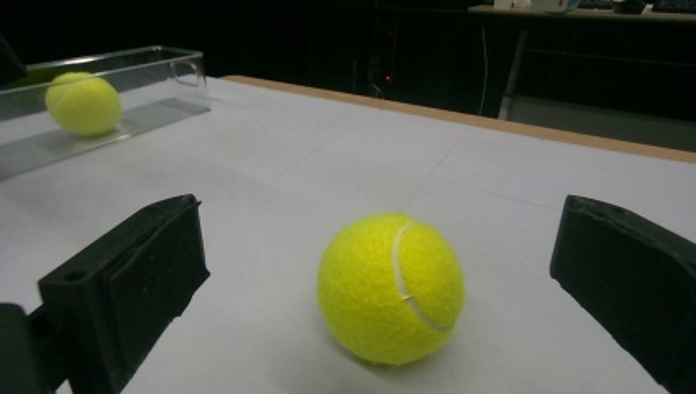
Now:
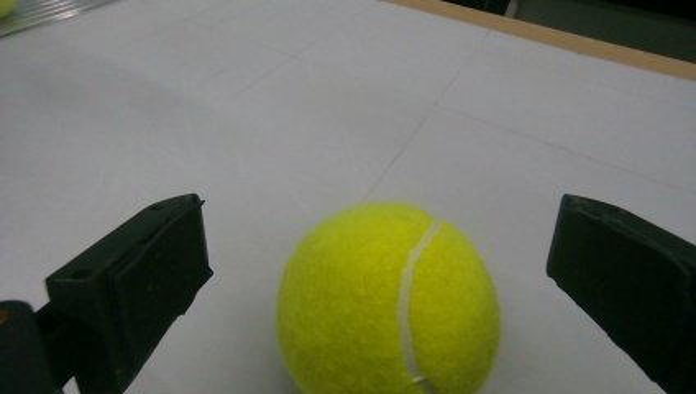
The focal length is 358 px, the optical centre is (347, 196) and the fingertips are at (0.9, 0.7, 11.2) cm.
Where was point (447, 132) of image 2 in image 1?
[438, 194]
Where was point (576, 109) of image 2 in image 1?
[541, 176]
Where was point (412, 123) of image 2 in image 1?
[411, 190]
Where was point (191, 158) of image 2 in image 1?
[244, 215]
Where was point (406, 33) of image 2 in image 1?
[404, 131]
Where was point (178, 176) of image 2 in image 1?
[234, 227]
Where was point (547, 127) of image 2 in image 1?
[517, 189]
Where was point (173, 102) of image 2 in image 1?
[229, 180]
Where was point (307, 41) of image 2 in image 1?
[328, 139]
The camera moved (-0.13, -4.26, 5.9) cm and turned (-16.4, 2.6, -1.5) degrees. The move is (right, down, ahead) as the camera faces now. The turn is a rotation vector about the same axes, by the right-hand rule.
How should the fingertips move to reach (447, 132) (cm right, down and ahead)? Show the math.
Same point in image 1: (438, 194)
Lens distortion: small
With the camera's turn undone = (438, 194) rotated by (16.4, -2.6, 1.5) degrees = (426, 91)
Disparity in y = 91 − 132 = -41 px
Pixels from centre = 91 − 196 = -105 px
Depth = (focal length × move down − pixels from centre × move ahead) / disparity = (358 × (-4.26) − (-105) × 5.9) / (-41) = (-1525.08 − (-619.5)) / (-41) = -905.58 / (-41) = 22.1 cm
Right of the camera = (x − centre x) × depth / focal length = (447 − 347) × 22.1 / 358 = 6.2 cm
Down from the camera = (y − centre y) × depth / focal length = (132 − 196) × 22.1 / 358 = -4.0 cm
From the fingertips = (right, down, depth) − fingertips = (6.2, -4.0, 22.1) − (0.9, 0.7, 11.2) = (5.3, -4.7, 10.9) cm
Would the fingertips close on that exact spot? no
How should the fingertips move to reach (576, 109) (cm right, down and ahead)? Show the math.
Same point in image 1: (541, 176)
Lens distortion: small
With the camera's turn undone = (541, 176) rotated by (16.4, -2.6, 1.5) degrees = (532, 76)
Disparity in x = 532 − 576 = -44 px
Pixels from centre = 532 − 347 = 185 px
Depth = (focal length × move right − pixels from centre × move ahead) / disparity = (358 × (-0.13) − 185 × 5.9) / (-44) = (-46.54 − 1091.5) / (-44) = -1138.04 / (-44) = 25.9 cm
Right of the camera ≈ 16.8 cm
Down from the camera ≈ -6.4 cm
From the fingertips = (right, down, depth) − fingertips = (16.8, -6.4, 25.9) − (0.9, 0.7, 11.2) = (15.9, -7.1, 14.7) cm
Would the fingertips close on that exact spot? no
